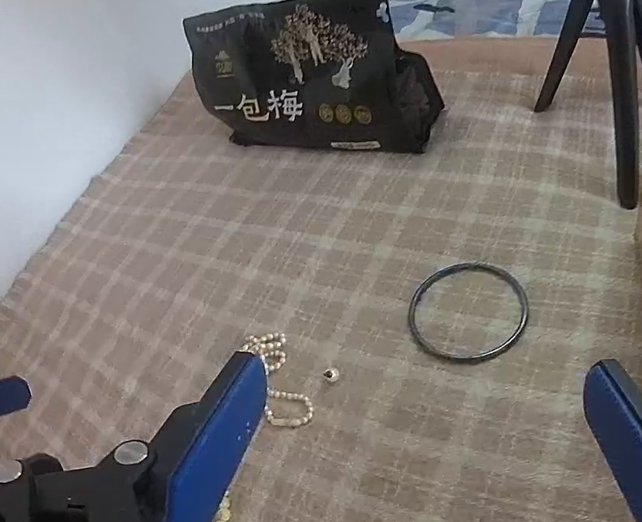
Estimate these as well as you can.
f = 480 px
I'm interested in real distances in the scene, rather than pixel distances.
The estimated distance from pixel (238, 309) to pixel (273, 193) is 5 inches.
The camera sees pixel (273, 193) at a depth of 16 inches.
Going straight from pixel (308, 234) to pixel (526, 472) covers 9 inches.
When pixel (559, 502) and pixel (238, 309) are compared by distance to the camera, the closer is pixel (559, 502).
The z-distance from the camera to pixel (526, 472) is 8 inches.
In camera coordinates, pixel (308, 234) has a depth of 14 inches.
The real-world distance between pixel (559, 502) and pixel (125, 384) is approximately 12 inches.
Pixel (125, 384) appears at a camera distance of 13 inches.
